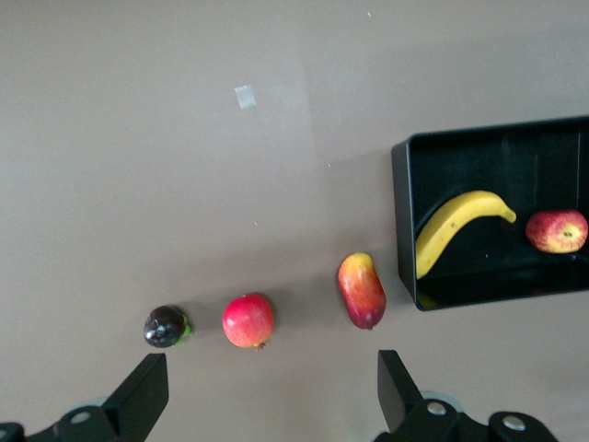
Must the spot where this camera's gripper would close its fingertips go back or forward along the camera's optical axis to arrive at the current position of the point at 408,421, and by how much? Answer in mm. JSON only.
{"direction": "back", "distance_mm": 62}

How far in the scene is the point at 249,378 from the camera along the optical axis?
1.983 feet

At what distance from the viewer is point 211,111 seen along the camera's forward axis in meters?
0.525

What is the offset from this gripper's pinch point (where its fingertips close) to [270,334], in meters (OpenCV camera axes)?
(-0.031, 0.104, 0.375)

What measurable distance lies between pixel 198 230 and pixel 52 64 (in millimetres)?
312

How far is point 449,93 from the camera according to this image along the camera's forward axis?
0.536 m

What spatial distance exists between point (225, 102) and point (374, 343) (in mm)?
456

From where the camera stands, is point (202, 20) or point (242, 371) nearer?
point (202, 20)

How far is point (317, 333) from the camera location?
1.952 ft

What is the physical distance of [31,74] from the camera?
50.6cm

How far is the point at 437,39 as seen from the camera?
0.521 metres

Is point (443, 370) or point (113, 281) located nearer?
point (113, 281)

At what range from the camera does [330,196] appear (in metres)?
0.556

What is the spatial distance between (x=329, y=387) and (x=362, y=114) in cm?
45.5

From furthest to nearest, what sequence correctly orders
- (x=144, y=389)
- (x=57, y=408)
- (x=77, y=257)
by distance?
(x=57, y=408)
(x=77, y=257)
(x=144, y=389)

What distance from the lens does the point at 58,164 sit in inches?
20.84

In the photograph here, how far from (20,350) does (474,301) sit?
2.331 feet

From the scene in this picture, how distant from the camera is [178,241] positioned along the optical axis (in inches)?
21.91

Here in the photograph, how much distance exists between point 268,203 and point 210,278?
0.152m

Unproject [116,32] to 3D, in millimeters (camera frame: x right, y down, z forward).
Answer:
(-257, -273, 501)

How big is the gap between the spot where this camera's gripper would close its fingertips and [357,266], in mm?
381

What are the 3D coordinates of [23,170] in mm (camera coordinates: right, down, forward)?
(-410, -81, 529)

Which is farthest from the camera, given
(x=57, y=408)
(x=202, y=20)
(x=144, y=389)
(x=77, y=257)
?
(x=57, y=408)

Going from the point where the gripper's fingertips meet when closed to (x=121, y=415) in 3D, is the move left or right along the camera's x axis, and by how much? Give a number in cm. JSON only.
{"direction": "left", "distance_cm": 4.6}

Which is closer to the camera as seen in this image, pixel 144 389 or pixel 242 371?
pixel 144 389

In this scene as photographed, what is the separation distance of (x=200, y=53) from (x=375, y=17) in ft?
0.850

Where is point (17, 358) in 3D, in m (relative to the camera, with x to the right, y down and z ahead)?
(-0.458, 0.219, 0.581)
